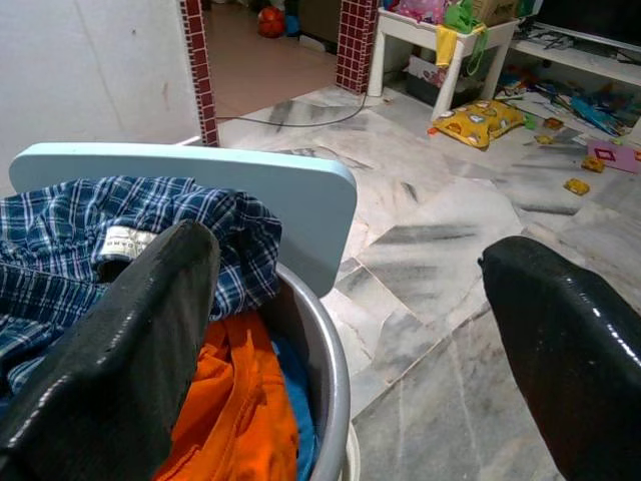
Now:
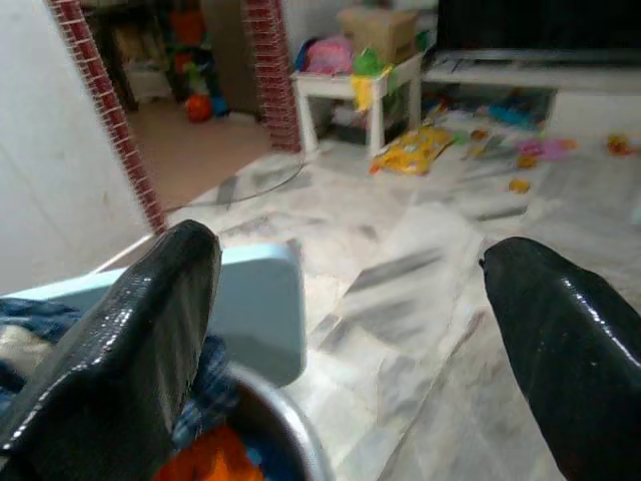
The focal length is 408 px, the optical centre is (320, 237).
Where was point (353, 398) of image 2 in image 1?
[354, 339]
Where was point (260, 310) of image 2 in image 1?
[308, 222]
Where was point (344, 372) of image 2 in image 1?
[352, 313]
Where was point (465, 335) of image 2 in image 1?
[476, 313]
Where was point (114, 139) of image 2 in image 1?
[186, 30]
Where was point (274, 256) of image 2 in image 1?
[336, 173]
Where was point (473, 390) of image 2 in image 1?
[469, 364]
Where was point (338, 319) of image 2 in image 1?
[358, 265]
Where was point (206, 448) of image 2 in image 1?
[238, 325]
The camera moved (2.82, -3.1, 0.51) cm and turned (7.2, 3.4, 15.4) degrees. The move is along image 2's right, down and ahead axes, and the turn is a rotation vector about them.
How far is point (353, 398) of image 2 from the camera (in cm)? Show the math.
Match in image 1: (354, 339)
Lens distortion: small
With the camera's turn undone = (354, 339) rotated by (-7.2, -3.4, -15.4) degrees = (365, 384)
Disparity in y = 384 − 398 = -14 px
Pixels from centre = 384 − 237 = 147 px
Depth = (focal length × move down − pixels from centre × move ahead) / disparity = (408 × (-3.1) − 147 × 0.51) / (-14) = (-1264.8 − 74.97) / (-14) = -1339.77 / (-14) = 95.7 cm
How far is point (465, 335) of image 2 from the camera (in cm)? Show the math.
Match in image 1: (476, 313)
Lens distortion: small
With the camera's turn undone = (476, 313) rotated by (-7.2, -3.4, -15.4) degrees = (474, 323)
Disparity in y = 323 − 335 = -12 px
Pixels from centre = 323 − 237 = 86 px
Depth = (focal length × move down − pixels from centre × move ahead) / disparity = (408 × (-3.1) − 86 × 0.51) / (-12) = (-1264.8 − 43.86) / (-12) = -1308.66 / (-12) = 109.1 cm
